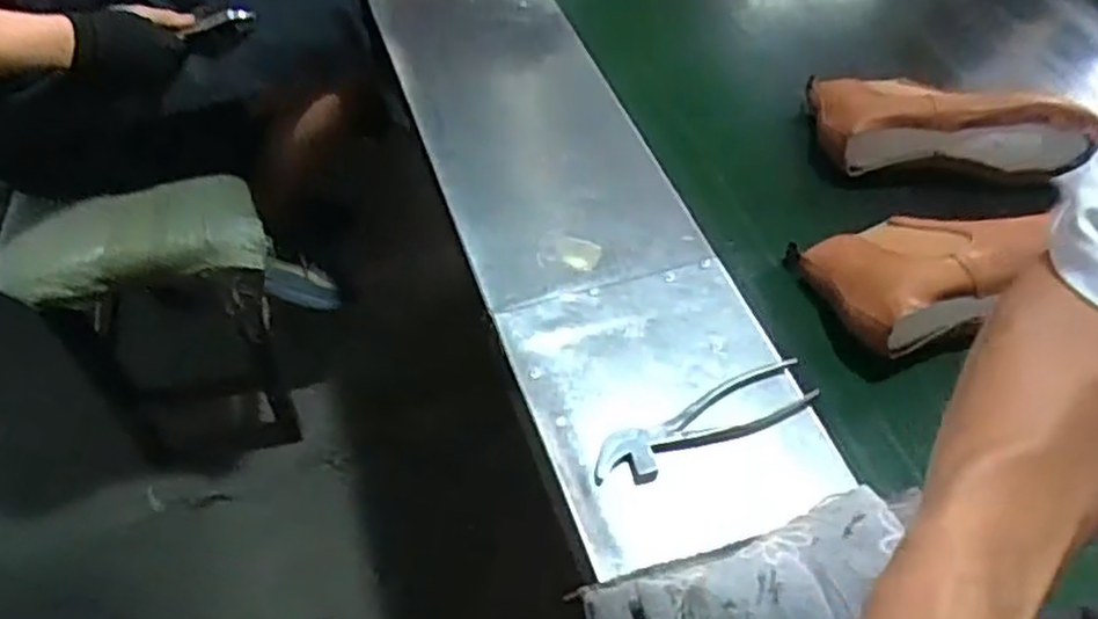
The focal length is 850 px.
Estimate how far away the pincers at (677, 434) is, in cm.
68.3
